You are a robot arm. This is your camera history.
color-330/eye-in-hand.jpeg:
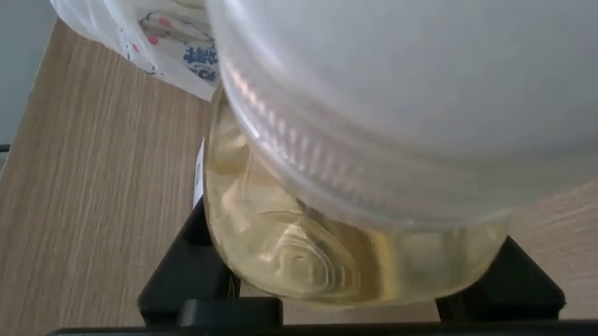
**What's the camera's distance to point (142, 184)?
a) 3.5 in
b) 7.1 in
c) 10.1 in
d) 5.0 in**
c)

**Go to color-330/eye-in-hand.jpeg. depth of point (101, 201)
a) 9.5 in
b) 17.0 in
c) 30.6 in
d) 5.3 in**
a)

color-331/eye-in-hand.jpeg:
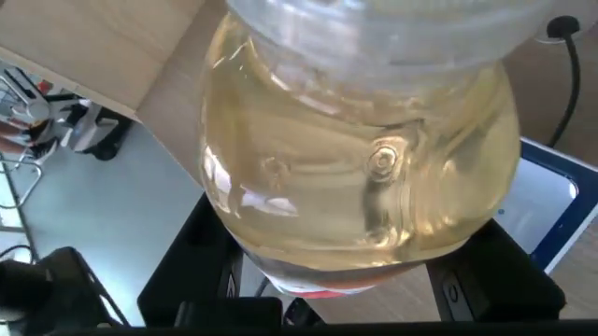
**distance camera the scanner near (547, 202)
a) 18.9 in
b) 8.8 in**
b)

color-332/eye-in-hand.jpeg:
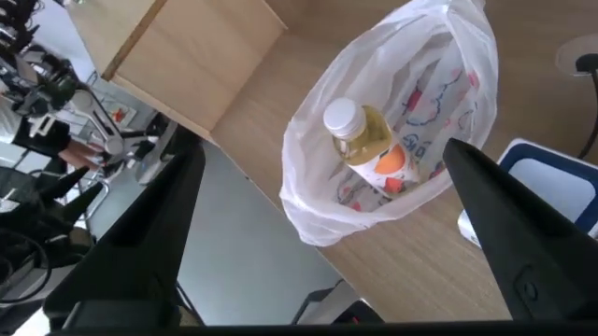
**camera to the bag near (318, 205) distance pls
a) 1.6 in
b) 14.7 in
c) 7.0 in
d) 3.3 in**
b)

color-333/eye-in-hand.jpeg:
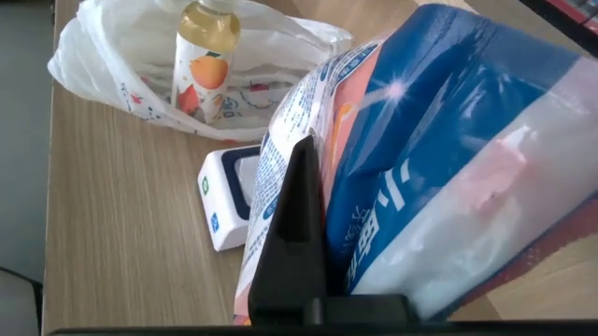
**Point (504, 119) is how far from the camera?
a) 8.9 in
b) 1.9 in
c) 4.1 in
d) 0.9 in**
b)

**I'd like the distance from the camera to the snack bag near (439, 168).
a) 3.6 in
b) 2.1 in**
b)

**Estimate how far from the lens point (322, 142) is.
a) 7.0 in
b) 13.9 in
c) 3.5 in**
c)

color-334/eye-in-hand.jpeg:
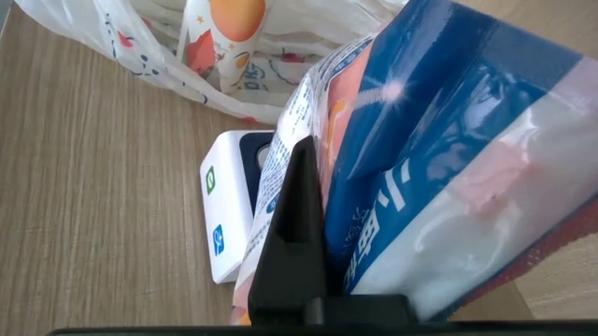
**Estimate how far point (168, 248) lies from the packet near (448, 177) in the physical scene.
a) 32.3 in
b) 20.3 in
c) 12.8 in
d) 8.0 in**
d)

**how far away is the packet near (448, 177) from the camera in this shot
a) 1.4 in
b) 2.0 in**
b)

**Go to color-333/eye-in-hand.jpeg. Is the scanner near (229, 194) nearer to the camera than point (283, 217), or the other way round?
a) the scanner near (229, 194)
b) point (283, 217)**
b)

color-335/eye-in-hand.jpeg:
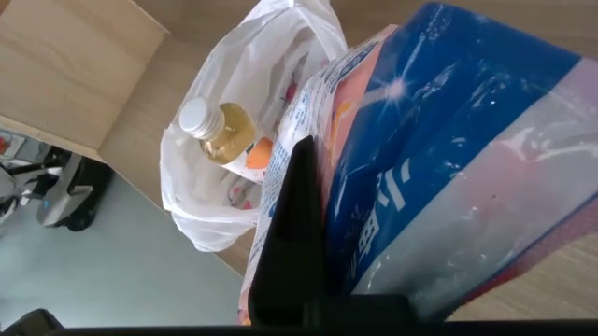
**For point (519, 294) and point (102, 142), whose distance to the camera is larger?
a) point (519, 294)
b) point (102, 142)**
b)

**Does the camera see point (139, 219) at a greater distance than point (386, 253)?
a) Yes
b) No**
a)

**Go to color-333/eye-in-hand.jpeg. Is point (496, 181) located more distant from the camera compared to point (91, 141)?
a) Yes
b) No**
b)

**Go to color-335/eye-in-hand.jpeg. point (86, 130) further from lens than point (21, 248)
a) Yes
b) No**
b)

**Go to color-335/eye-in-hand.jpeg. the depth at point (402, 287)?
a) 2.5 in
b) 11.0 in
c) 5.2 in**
a)

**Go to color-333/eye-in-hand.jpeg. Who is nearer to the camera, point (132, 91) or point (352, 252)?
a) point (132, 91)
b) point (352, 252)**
b)

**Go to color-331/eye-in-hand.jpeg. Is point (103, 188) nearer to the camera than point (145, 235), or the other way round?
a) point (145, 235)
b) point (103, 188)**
a)

